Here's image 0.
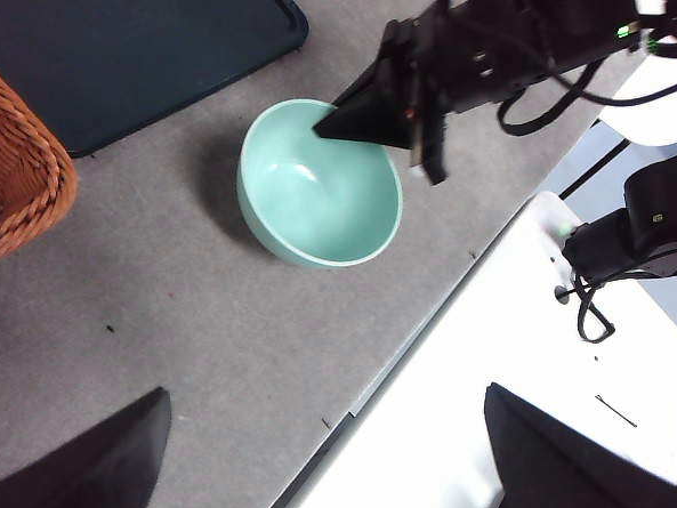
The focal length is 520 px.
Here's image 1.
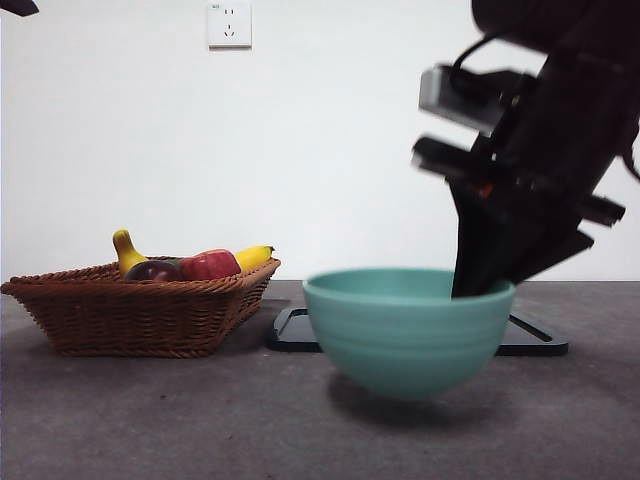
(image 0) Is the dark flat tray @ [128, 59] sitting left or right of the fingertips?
Left.
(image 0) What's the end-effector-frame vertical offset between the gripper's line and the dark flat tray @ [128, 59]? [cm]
9 centimetres up.
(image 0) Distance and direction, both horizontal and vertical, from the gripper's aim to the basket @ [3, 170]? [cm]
19 centimetres left, then 2 centimetres up.
